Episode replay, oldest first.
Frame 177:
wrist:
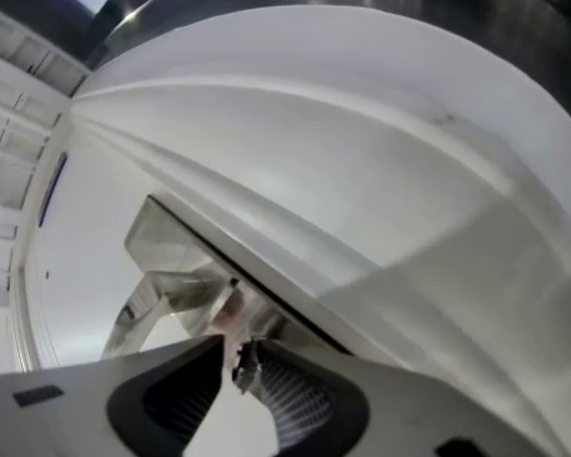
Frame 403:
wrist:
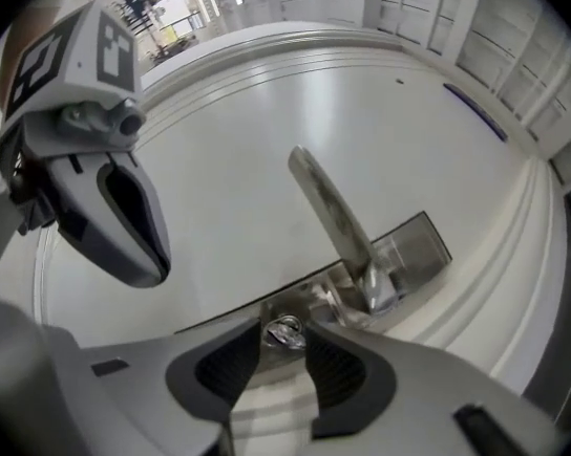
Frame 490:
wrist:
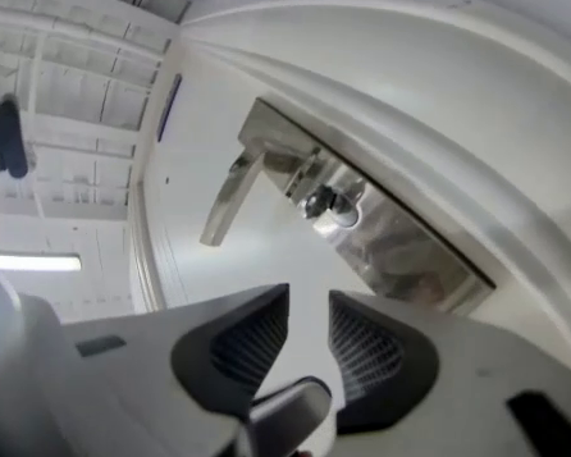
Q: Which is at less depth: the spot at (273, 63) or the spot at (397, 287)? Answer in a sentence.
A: In the depth comparison of the spot at (273, 63) and the spot at (397, 287), the closer one is the spot at (397, 287).
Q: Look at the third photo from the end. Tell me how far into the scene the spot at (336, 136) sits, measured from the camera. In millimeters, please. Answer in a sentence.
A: The camera's distance to the spot at (336, 136) comes out to 98 mm.
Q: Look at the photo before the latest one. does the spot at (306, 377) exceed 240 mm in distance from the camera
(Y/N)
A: N
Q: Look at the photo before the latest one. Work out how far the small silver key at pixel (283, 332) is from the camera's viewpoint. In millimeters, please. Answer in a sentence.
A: Looking through the camera, the small silver key at pixel (283, 332) is about 123 mm away.
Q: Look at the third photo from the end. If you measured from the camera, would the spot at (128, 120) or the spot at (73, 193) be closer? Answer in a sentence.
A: When the spot at (128, 120) and the spot at (73, 193) are compared by distance to the camera, the closer is the spot at (128, 120).
